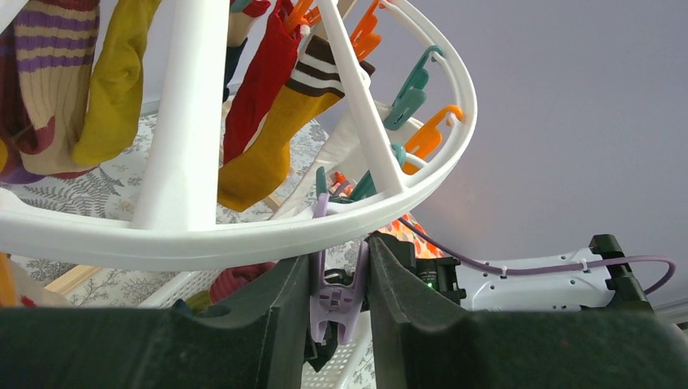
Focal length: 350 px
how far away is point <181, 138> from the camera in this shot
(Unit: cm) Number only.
11.0
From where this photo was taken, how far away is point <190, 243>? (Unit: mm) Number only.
95
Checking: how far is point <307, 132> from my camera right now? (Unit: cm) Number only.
89.8
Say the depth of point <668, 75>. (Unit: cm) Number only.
57.5
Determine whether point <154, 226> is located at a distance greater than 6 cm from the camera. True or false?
true
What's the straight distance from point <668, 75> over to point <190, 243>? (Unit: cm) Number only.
78.3
